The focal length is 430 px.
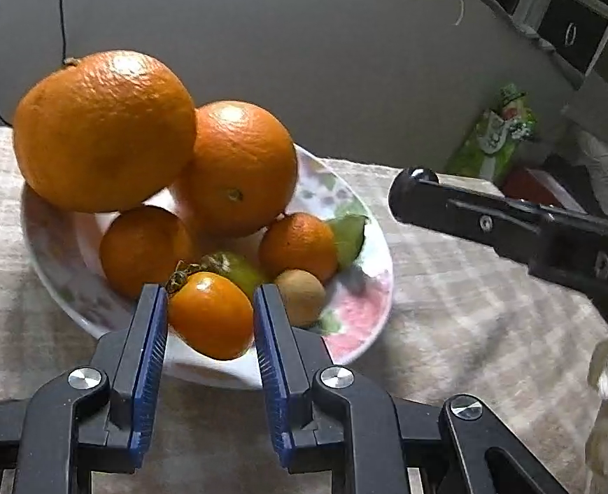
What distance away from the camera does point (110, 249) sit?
15.2cm

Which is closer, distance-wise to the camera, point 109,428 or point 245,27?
point 109,428

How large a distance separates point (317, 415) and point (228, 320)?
0.164ft

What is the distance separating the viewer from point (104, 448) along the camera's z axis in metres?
0.07

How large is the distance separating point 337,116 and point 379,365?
1.814 feet

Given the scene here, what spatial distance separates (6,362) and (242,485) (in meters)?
0.10

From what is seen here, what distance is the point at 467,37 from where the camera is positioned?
685 mm

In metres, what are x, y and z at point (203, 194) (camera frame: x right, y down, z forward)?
(-0.042, -0.022, 0.177)

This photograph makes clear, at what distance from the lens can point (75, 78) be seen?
0.13 meters

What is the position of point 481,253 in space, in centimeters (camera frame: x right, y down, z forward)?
(15.0, 0.9, 34.4)

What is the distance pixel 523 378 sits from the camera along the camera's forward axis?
25.2 cm

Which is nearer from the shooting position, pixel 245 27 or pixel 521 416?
pixel 521 416

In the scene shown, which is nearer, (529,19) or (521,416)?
(521,416)

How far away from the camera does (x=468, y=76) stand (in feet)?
2.49

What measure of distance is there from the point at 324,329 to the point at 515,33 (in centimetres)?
83.0

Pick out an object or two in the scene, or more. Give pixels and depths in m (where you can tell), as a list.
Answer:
- dry calyx [180, 278]
- green package [496, 138]: 0.834 m
- flowered plate [363, 316]: 0.190 m

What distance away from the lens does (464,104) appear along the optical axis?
0.82 m

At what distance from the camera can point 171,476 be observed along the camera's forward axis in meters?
0.13
